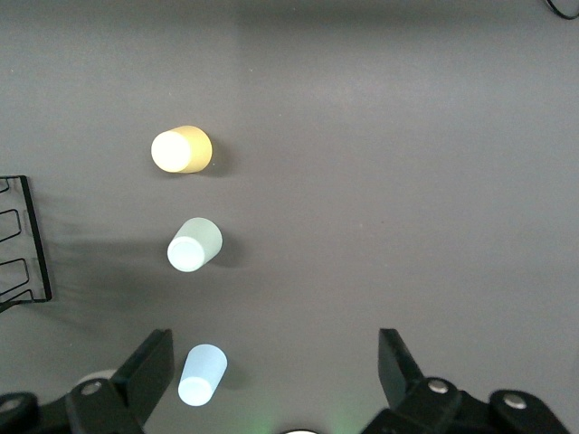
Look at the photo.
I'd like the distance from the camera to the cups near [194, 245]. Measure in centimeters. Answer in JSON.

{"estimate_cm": 51.1}

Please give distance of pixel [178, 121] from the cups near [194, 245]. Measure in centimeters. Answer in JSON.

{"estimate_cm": 20.5}

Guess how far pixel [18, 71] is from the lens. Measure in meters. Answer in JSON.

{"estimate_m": 0.543}

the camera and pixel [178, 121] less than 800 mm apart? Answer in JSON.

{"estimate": true}

